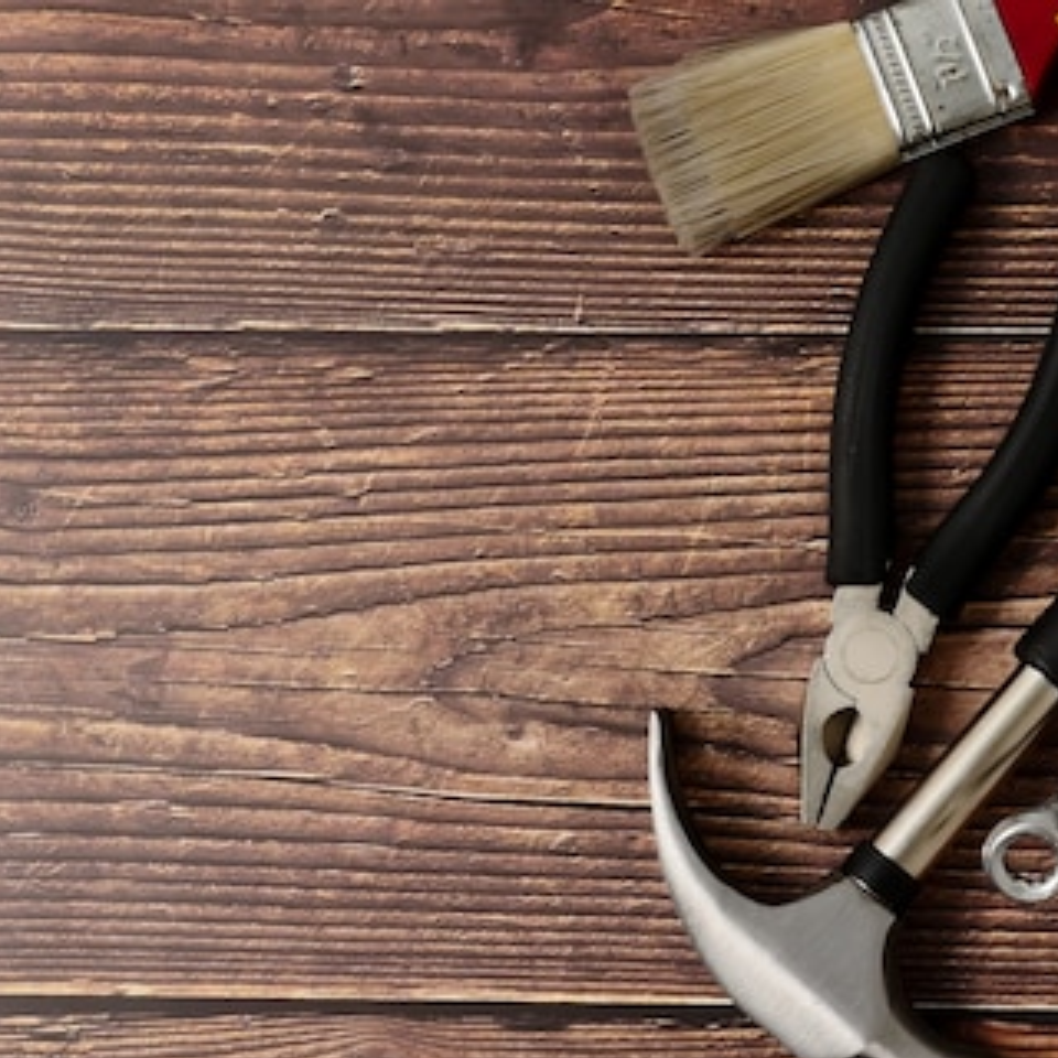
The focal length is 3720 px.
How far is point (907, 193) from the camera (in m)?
0.80
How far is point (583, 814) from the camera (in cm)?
80.3
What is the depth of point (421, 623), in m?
0.81
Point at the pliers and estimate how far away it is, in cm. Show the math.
Position in the image: (973, 524)
Edges: (814, 821), (967, 160)
Apparent size = sqrt((967 - 814)^2 + (821 - 160)^2) = 678 px
True size ≈ 14.3 cm
Depth = focal length * true size / apparent size = 3720 * 14.3 / 678 = 78.5 cm
